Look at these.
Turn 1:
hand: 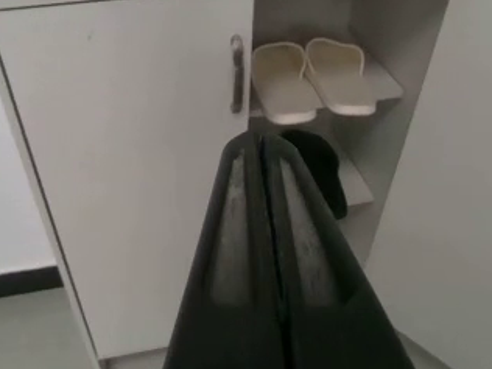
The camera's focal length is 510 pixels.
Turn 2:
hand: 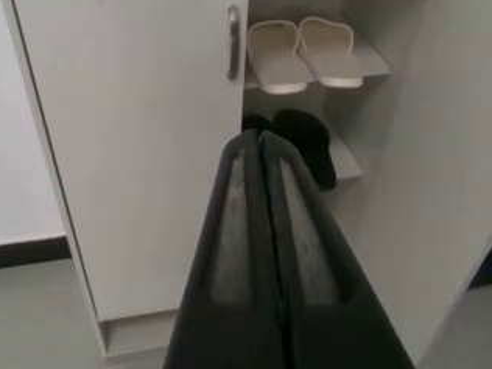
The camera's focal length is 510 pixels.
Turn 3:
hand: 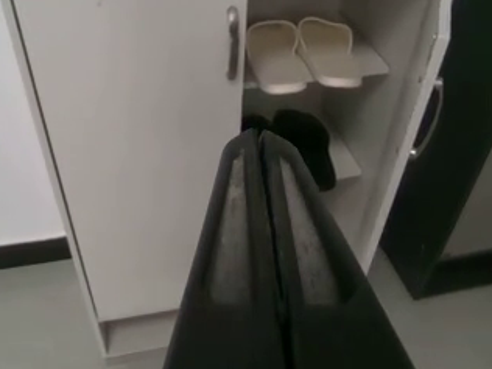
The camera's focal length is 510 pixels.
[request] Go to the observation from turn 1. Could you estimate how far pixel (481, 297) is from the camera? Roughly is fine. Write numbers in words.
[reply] eighty-six centimetres
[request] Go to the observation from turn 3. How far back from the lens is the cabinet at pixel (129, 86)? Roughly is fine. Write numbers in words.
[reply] sixty-six centimetres
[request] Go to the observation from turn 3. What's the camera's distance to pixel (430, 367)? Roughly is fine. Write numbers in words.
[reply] one hundred eighteen centimetres
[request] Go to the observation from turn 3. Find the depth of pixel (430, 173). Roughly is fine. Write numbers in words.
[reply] one hundred thirteen centimetres
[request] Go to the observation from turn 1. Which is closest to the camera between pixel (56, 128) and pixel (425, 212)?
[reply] pixel (56, 128)
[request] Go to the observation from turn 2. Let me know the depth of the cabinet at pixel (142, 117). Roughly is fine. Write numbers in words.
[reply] seventy centimetres
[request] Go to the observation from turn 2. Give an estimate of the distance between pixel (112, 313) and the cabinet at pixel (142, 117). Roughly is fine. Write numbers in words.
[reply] forty-eight centimetres
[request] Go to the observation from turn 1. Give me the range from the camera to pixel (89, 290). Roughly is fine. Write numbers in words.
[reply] eighty-one centimetres
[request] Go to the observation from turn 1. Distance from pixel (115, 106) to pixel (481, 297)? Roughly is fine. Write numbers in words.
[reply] sixty-six centimetres
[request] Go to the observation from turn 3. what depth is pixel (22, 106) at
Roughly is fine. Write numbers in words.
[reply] ninety-seven centimetres
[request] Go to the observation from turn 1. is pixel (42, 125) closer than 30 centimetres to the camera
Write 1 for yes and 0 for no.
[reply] 0
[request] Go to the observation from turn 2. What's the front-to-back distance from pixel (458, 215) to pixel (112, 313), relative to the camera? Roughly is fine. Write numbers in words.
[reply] twenty-four centimetres
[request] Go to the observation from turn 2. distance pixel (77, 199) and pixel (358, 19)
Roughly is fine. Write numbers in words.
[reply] sixty-one centimetres
